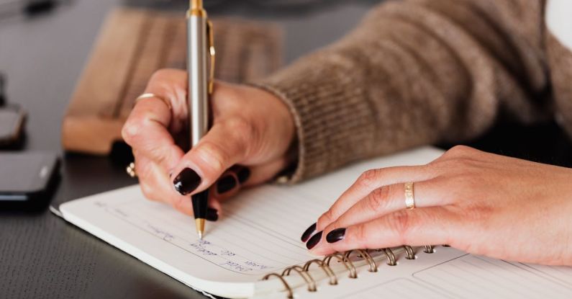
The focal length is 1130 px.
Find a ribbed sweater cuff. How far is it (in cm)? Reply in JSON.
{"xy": [324, 114], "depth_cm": 66.1}
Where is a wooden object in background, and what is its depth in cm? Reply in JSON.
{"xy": [148, 55], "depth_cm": 81.4}
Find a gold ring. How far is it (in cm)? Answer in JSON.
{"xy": [153, 97], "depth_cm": 59.8}
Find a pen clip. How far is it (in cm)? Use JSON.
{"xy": [211, 55], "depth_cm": 59.2}
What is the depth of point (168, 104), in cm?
60.0
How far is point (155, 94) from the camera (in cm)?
60.2
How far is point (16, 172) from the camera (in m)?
0.631
